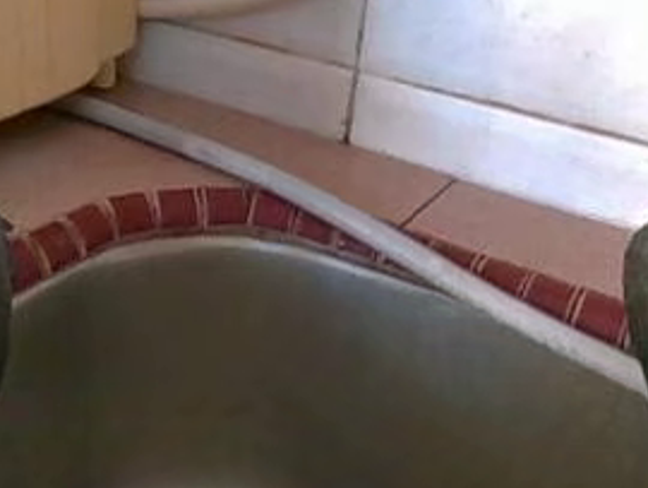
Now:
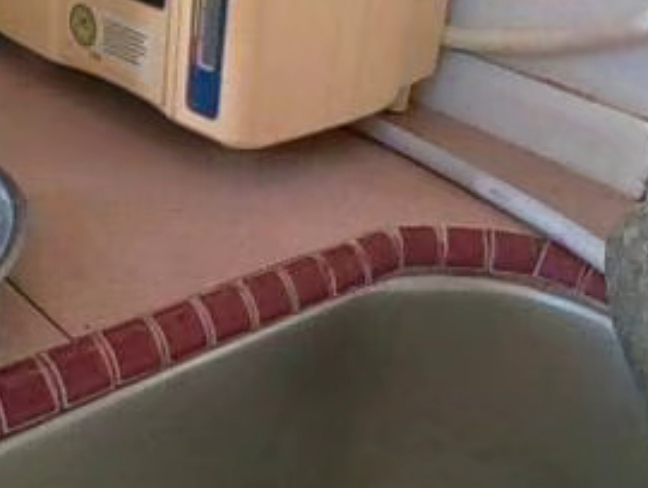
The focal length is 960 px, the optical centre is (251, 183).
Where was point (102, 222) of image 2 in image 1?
out of view
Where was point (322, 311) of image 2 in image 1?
[38, 292]
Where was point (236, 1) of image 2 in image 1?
out of view
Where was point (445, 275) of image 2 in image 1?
[162, 238]
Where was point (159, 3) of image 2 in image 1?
out of view
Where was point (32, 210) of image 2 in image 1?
out of view
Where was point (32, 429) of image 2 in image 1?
out of view
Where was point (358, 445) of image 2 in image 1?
[103, 423]
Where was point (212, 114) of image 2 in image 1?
out of view
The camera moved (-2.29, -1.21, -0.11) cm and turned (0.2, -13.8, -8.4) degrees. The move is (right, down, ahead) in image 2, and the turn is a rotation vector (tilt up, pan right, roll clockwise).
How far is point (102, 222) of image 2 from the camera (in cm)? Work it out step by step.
In image 1: out of view, so can't triangulate
Depth ~ 35.7 cm
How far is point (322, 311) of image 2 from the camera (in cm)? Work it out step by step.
In image 1: (38, 292)
Lens distortion: small
Without the rotation = (38, 292) rotated by (-0.2, 13.8, 8.4) degrees = (258, 278)
Disparity in x = 258 - 322 = -64 px
Pixels from centre = 258 - 251 = 7 px
Depth = (focal length * move right - pixels from centre * move ahead) / disparity = (960 * (-2.29) - 7 * (-0.11)) / (-64) = (-2198.4 - (-0.77)) / (-64) = -2197.63 / (-64) = 34.3 cm
